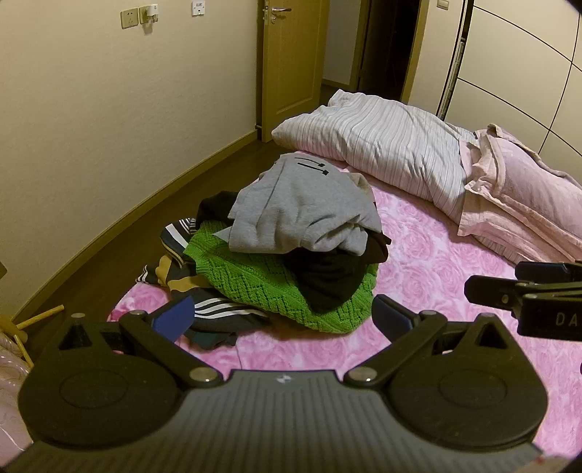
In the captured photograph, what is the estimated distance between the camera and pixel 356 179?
2.249 ft

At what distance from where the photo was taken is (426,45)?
5.321 ft

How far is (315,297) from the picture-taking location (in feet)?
1.429

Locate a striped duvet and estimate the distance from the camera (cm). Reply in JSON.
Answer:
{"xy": [385, 145], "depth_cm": 77.9}

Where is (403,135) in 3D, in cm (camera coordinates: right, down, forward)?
(41.1, -32.9, 85.7)

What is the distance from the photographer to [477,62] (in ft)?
4.435

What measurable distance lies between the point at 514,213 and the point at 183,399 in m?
0.875

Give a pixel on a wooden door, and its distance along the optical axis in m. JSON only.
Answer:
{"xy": [291, 55], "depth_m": 1.830}

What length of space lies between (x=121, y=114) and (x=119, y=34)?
409 millimetres

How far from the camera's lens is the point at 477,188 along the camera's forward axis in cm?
63.0

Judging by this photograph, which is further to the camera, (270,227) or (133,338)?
(270,227)

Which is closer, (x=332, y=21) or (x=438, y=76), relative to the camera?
(x=438, y=76)

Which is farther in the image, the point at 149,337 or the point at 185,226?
the point at 185,226

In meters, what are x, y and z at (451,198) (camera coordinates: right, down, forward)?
(0.494, -0.090, 0.704)

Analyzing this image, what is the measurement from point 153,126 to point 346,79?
3.161 meters

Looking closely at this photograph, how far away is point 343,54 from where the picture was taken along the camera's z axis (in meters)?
3.201

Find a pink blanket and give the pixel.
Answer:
[520,197]

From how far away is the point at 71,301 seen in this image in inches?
41.11

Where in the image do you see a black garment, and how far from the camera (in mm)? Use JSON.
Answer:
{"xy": [327, 284], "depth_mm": 439}

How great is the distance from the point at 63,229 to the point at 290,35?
78.36 inches

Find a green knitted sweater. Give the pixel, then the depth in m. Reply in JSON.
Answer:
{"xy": [254, 280], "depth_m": 0.439}

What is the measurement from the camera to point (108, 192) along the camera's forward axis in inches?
46.83

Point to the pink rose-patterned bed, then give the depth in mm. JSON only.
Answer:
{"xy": [429, 276], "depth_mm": 618}
